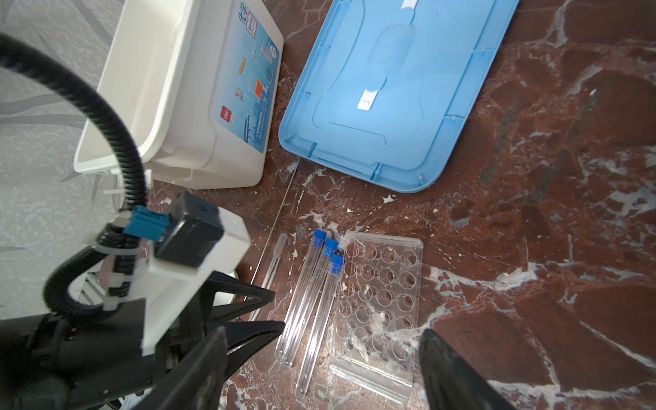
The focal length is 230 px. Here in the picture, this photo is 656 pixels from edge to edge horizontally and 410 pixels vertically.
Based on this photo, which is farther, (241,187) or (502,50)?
(241,187)

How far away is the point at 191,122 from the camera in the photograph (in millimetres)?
260

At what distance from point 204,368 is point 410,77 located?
32.7cm

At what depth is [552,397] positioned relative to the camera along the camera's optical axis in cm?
17.8

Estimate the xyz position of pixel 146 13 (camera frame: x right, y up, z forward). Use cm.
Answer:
(-30.3, 31.8, 40.5)

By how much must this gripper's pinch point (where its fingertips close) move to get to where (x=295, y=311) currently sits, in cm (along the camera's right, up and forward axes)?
(-3.1, -7.8, 20.7)

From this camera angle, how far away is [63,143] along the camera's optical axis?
56.7 cm

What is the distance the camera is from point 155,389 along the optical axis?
0.07 metres

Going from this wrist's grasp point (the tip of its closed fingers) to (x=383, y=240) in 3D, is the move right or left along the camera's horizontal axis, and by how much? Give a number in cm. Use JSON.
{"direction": "right", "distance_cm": 7.4}

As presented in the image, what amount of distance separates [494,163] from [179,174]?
1.275 feet

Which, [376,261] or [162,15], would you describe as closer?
[376,261]

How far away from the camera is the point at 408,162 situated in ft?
0.87

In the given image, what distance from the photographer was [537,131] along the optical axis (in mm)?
218

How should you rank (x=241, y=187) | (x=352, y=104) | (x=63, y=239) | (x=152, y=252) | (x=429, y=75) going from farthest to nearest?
(x=63, y=239)
(x=241, y=187)
(x=352, y=104)
(x=429, y=75)
(x=152, y=252)

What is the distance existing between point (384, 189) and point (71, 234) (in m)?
0.80

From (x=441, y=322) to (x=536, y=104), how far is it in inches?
8.57

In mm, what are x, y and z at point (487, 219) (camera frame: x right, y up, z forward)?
(162, -12, 222)

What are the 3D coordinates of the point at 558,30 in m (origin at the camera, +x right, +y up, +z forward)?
(0.235, 0.162, 0.227)

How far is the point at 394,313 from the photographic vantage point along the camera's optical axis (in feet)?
0.80

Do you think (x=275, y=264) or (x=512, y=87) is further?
(x=275, y=264)

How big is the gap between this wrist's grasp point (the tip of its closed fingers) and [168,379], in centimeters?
5.1

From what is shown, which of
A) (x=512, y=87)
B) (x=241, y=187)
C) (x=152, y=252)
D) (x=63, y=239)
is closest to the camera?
(x=152, y=252)

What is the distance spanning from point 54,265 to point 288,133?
2.319 ft

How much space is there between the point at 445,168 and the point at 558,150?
90mm

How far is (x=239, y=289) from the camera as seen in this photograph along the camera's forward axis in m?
0.21

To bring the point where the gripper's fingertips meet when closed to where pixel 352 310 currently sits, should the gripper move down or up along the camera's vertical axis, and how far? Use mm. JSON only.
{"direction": "down", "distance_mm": 62}

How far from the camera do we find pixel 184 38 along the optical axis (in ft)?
0.79
